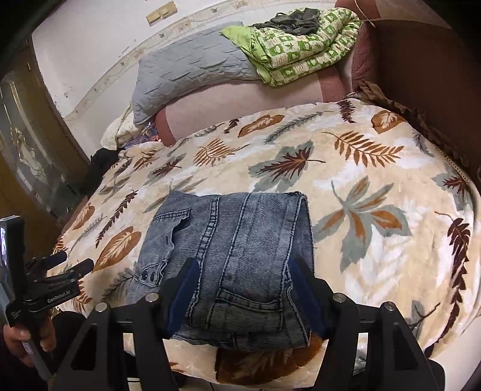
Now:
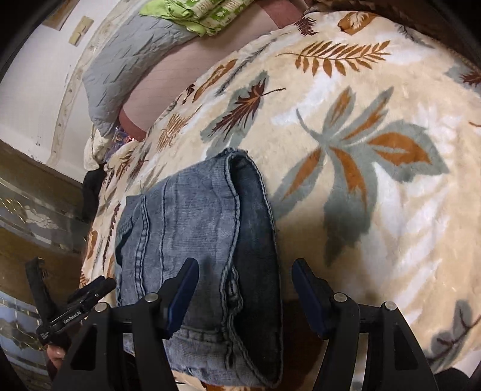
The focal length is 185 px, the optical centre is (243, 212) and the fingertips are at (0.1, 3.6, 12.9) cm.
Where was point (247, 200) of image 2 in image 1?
[297, 226]
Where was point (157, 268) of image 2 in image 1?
[223, 253]
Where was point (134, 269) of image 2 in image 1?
[196, 250]
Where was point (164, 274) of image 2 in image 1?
[232, 258]
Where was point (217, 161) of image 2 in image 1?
[291, 197]
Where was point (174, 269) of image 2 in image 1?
[242, 256]
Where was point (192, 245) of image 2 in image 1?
[263, 243]
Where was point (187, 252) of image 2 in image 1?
[259, 246]
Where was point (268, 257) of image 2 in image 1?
[308, 262]
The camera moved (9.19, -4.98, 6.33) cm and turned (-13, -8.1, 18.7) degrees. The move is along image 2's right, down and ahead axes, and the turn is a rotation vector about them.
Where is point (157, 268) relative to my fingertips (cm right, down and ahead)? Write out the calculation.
Match in image 1: (223, 253)
Lens distortion: too large to triangulate
Estimated depth ≈ 14.5 cm
Right of the camera ≈ -7.6 cm
Down from the camera ≈ 5.0 cm
From the fingertips = (right, down, depth) − fingertips = (-7.6, 5.0, 14.5) − (0.1, 3.6, 12.9) = (-7.7, 1.4, 1.6) cm
Between the fingers? no
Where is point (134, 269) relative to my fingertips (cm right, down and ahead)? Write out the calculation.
Match in image 1: (196, 250)
Lens distortion: too large to triangulate
Estimated depth ≈ 15.2 cm
Right of the camera ≈ -10.7 cm
Down from the camera ≈ 5.7 cm
From the fingertips = (right, down, depth) − fingertips = (-10.7, 5.7, 15.2) − (0.1, 3.6, 12.9) = (-10.8, 2.1, 2.3) cm
Between the fingers? no
